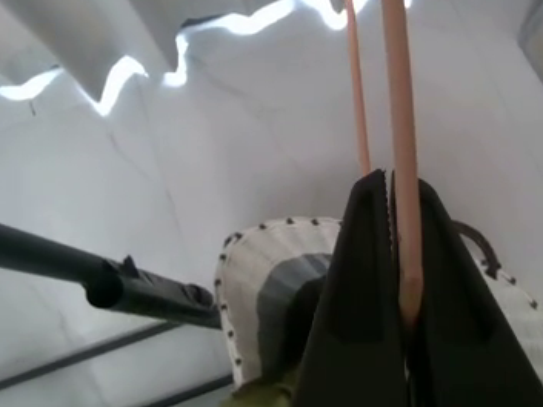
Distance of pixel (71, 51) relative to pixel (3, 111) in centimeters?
~29.0 centimeters
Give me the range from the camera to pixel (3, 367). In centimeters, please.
~110.0 centimeters
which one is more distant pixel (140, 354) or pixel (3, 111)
pixel (3, 111)
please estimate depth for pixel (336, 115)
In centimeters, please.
~113.7 centimeters
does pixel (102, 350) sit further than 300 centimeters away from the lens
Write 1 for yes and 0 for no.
0
